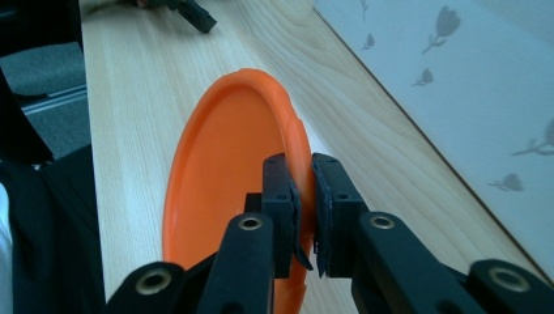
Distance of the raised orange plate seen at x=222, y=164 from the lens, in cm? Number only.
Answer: 19.1
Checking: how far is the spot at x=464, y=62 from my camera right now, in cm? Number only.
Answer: 18.5
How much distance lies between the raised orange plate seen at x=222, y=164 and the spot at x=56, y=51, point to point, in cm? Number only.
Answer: 166.8
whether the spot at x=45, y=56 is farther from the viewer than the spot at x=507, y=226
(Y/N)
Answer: Y.
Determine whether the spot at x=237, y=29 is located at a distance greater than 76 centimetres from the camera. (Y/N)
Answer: N.
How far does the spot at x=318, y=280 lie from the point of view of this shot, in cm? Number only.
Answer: 18.6
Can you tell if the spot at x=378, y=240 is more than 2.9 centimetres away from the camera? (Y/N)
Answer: Y.
